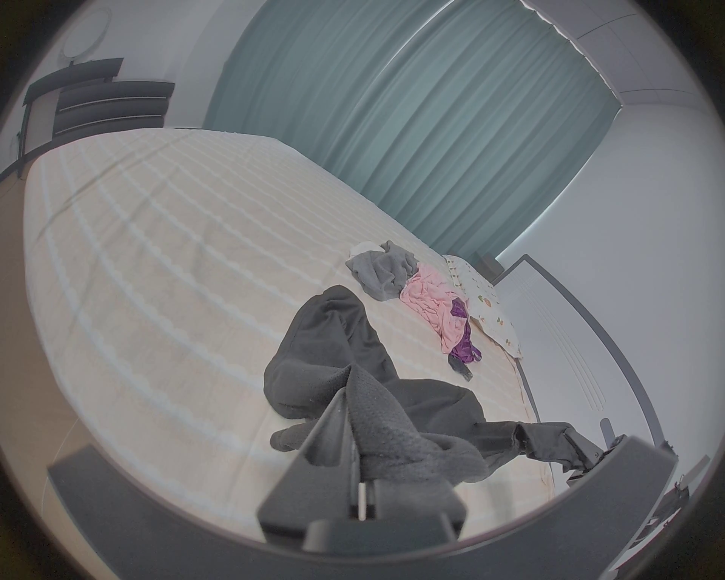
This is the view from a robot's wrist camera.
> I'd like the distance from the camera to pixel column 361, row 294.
46.2 centimetres
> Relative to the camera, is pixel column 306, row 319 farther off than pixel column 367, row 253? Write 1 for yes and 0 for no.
0
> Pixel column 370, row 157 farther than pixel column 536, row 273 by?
37.8 centimetres
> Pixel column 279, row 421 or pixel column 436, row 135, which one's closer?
pixel column 279, row 421
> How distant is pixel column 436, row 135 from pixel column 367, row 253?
135.3 centimetres
